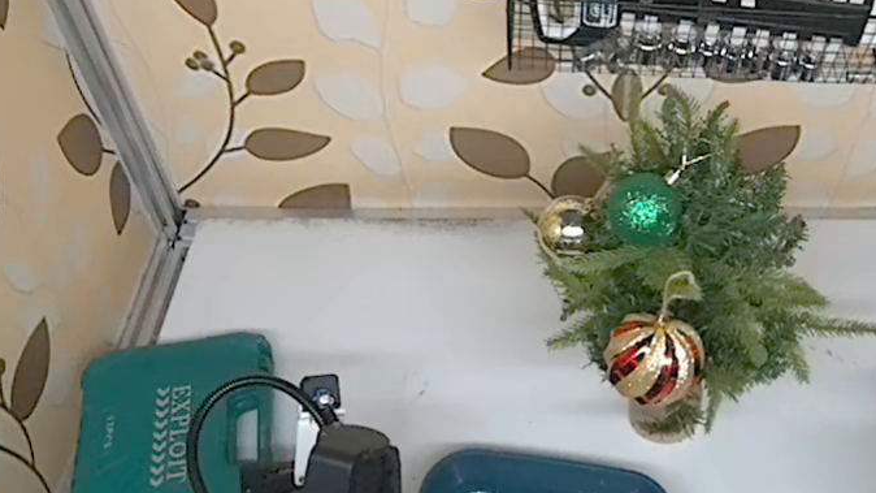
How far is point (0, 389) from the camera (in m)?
0.929
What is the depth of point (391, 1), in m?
1.038
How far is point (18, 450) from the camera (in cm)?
96.8
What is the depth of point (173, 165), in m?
1.227
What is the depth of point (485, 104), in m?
1.136
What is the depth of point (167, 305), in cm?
116.0
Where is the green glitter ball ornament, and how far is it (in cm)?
(646, 210), 71.8 cm
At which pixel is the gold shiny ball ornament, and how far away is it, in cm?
(567, 226), 79.8 cm
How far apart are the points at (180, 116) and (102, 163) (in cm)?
10.5
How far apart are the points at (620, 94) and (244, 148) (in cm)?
47.7
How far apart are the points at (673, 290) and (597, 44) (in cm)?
31.8
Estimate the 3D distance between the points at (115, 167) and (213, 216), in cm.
13.2
